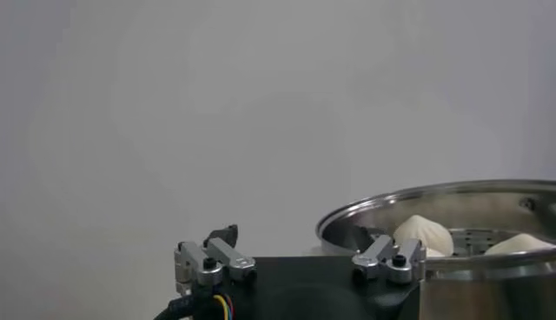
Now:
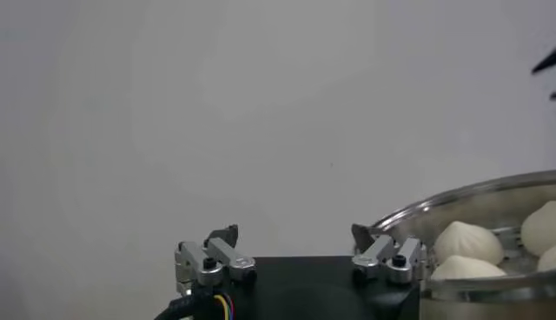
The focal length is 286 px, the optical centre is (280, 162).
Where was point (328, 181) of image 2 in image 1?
[302, 164]
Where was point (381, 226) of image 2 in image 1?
[346, 211]
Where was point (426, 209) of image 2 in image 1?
[391, 201]
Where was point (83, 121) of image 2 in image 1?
[54, 61]
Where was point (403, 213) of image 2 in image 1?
[369, 202]
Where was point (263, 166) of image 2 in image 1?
[240, 140]
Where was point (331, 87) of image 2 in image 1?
[319, 72]
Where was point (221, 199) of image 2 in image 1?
[192, 167]
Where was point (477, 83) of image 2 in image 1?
[456, 94]
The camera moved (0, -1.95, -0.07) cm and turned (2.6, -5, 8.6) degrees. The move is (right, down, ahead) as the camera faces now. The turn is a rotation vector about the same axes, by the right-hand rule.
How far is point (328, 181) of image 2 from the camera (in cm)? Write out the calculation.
Same point in image 1: (302, 164)
Lens distortion: small
Corrected for the turn = (302, 164) rotated by (-2.6, 5, -8.6) degrees = (328, 172)
Disparity in y = 172 - 181 = -9 px, too small to triangulate
Depth ≈ 63.8 cm
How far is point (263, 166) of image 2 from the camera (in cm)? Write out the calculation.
Same point in image 1: (240, 140)
Lens distortion: small
Corrected for the turn = (240, 140) rotated by (-2.6, 5, -8.6) degrees = (263, 157)
Disparity in y = 157 - 166 = -9 px, too small to triangulate
Depth ≈ 63.3 cm
